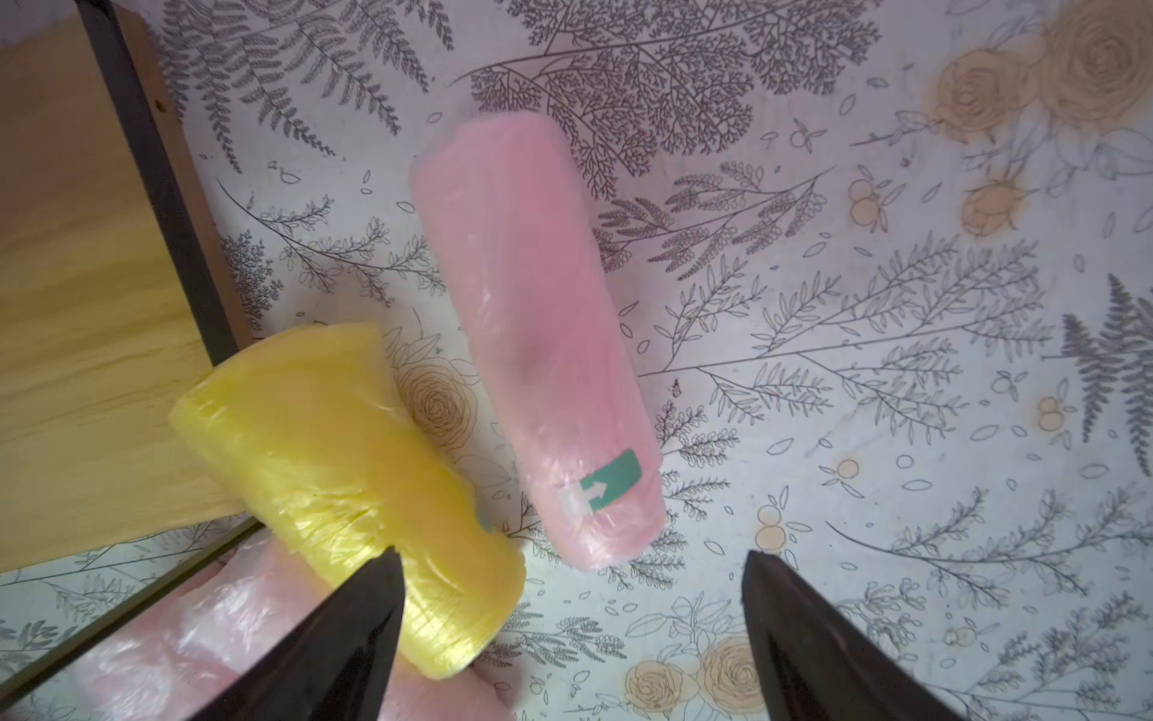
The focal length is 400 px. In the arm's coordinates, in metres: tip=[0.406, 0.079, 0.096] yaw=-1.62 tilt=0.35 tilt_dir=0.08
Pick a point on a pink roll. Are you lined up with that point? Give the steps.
Pink roll: at (498, 188)
Where the gripper would land: (576, 499)
Offset right in the image: about -0.027 m
Offset up in the image: about 0.097 m
Image right, in the arm's axes = (cos(yaw), sin(yaw)) = (cos(-1.62), sin(-1.62)) = (-0.049, -0.999)
Image up, in the arm's axes = (-sin(yaw), cos(yaw)) = (0.999, -0.049)
Move = offset right * image right + offset up * image up = -0.027 * (-0.049, -0.999) + 0.097 * (0.999, -0.049) = (0.098, 0.022) m
Goal = tip + move = (0.406, 0.079) + (0.098, 0.022) = (0.504, 0.101) m
Distance to move = sqrt(0.098^2 + 0.022^2) = 0.100 m
Lined up (within 0.02 m)? 0.100 >= 0.02, so no
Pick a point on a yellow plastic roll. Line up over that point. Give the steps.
Yellow plastic roll: at (298, 422)
Where the gripper would land: (576, 499)
Offset right in the image: about -0.099 m
Offset up in the image: about 0.022 m
Image right, in the arm's axes = (cos(yaw), sin(yaw)) = (cos(-1.62), sin(-1.62)) = (-0.049, -0.999)
Image up, in the arm's axes = (-sin(yaw), cos(yaw)) = (0.999, -0.049)
Move = offset right * image right + offset up * image up = -0.099 * (-0.049, -0.999) + 0.022 * (0.999, -0.049) = (0.027, 0.098) m
Goal = tip + move = (0.406, 0.079) + (0.027, 0.098) = (0.433, 0.177) m
Distance to move = sqrt(0.027^2 + 0.098^2) = 0.102 m
Lined up to begin with (within 0.02 m)? 0.102 >= 0.02, so no
